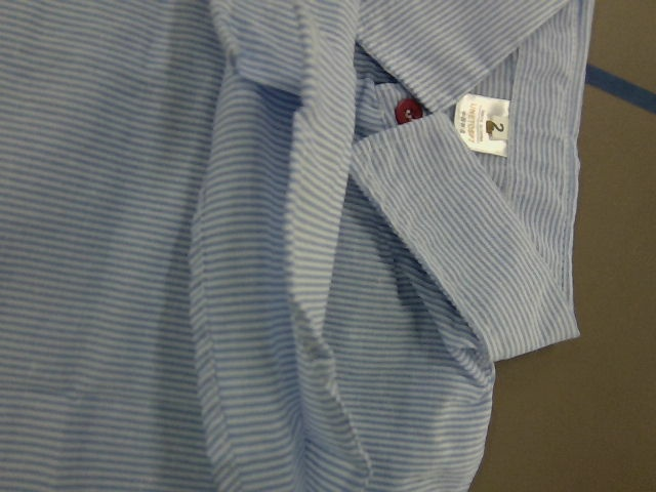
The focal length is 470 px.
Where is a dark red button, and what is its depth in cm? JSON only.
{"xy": [408, 110], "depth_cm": 18.6}
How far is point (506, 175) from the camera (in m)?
0.196
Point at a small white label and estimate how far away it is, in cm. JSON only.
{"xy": [482, 117], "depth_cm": 19.7}
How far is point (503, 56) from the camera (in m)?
0.197
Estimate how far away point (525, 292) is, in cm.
18.9
